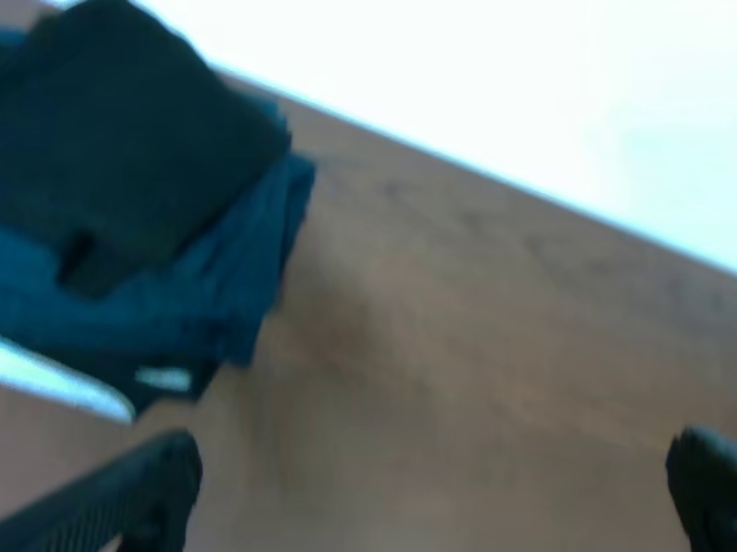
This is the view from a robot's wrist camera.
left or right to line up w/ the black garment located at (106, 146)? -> Left, as far as I can tell.
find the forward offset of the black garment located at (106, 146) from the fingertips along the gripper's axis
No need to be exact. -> 0.28 m from the fingertips.
